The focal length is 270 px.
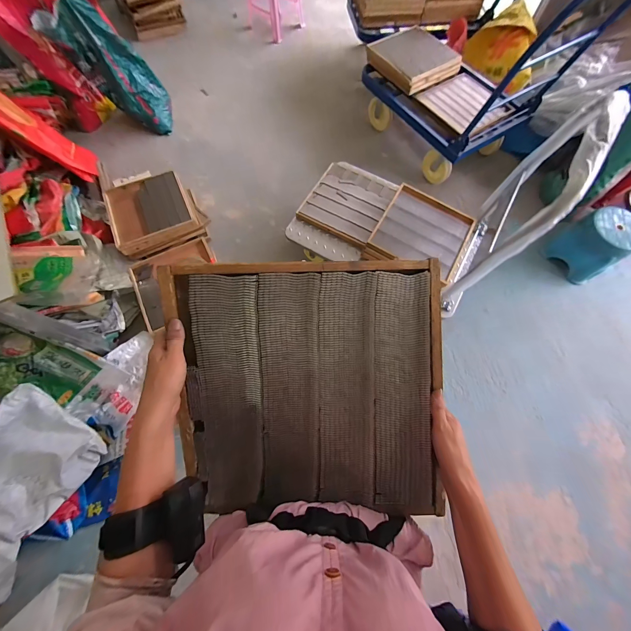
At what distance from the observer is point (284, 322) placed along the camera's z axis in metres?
0.391

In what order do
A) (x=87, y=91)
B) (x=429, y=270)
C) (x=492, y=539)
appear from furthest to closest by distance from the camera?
1. (x=87, y=91)
2. (x=429, y=270)
3. (x=492, y=539)

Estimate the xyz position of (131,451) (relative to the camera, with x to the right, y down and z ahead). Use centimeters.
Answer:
(-19.6, 14.5, 28.4)

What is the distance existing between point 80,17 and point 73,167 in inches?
28.38

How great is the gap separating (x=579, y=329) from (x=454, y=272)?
721 mm

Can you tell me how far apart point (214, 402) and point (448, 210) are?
1.371 meters

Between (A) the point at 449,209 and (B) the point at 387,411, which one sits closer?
(B) the point at 387,411

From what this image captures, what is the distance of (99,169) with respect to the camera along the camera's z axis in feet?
5.338

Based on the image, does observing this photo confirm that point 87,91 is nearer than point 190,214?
No

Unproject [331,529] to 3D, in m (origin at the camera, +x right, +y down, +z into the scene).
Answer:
(0.019, 0.263, 0.328)

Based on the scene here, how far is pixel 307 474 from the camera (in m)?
0.430

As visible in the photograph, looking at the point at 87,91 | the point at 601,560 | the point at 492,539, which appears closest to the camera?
the point at 492,539

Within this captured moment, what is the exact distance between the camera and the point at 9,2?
1.380 metres

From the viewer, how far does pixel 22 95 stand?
161.1 cm

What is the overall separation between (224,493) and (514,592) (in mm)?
386

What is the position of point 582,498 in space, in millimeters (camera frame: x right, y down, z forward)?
(1132, 774, 1131)

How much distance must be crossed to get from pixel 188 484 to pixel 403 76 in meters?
2.119

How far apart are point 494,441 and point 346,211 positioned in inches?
50.62

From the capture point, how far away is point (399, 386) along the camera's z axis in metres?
0.418

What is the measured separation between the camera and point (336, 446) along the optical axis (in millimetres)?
427

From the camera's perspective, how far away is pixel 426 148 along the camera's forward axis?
1821mm

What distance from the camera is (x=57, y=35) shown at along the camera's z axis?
1352 mm

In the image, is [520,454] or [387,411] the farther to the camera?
[520,454]
